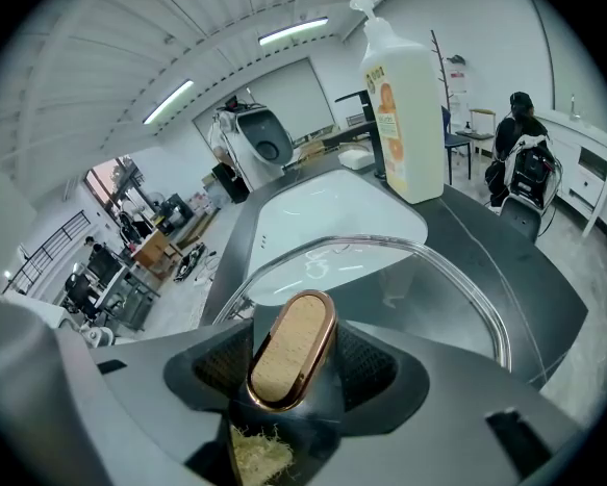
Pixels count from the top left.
> What depth would a depth sensor at the camera report for the spot at pixel (374, 214)? A rough figure will do. Spell it out.
Twenty-five centimetres.
> Point to a white sink. If it isn't there, say 'n/a'.
(317, 216)
> What distance is the soap bottle from the camera at? A rough figure will do. Spell it out. If it isn't there, say 'n/a'.
Fourteen centimetres.
